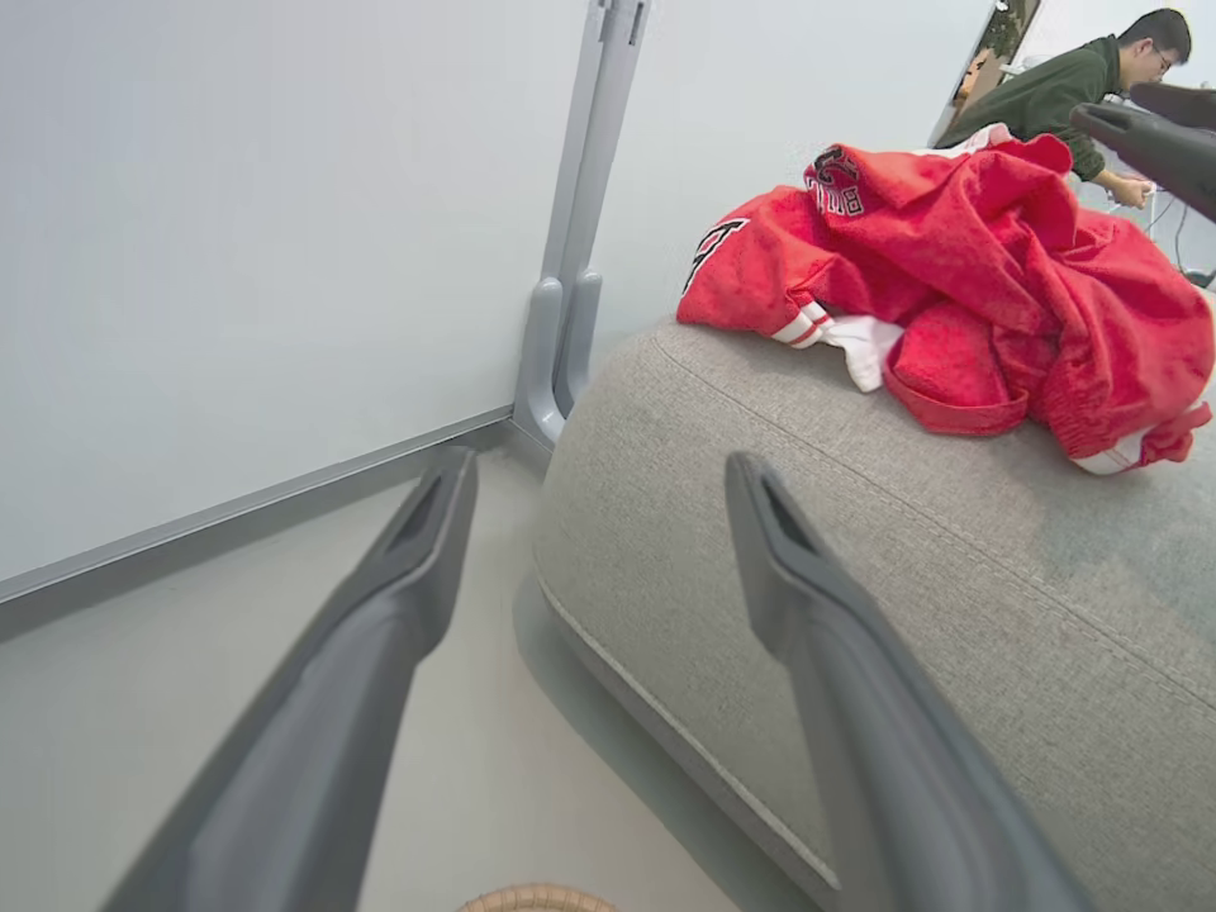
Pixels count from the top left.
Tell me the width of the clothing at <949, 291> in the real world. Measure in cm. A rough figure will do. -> 16
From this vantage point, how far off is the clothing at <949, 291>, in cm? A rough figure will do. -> 33
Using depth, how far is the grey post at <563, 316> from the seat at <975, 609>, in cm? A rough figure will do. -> 54
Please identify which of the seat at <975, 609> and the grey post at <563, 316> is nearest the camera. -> seat
